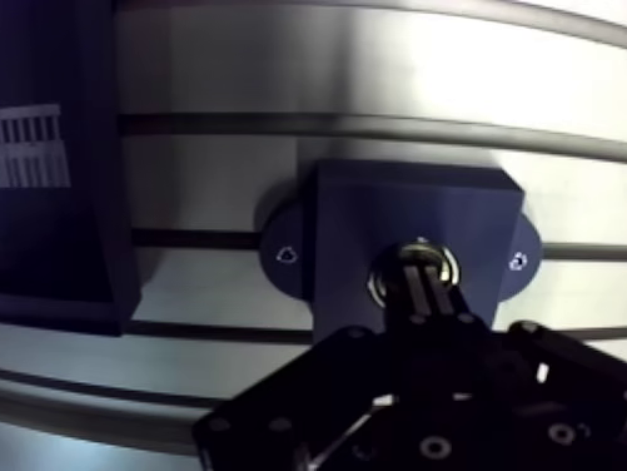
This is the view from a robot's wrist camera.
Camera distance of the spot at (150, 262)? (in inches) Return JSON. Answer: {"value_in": 8.1}
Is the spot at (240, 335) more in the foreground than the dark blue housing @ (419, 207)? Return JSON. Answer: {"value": false}
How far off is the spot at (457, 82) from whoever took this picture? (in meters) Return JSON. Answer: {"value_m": 0.166}
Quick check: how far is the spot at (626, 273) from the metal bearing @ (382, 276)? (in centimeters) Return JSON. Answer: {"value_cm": 13.5}
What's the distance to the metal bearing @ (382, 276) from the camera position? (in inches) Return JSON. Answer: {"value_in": 6.8}
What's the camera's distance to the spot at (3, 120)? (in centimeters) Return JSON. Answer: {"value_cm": 16.8}
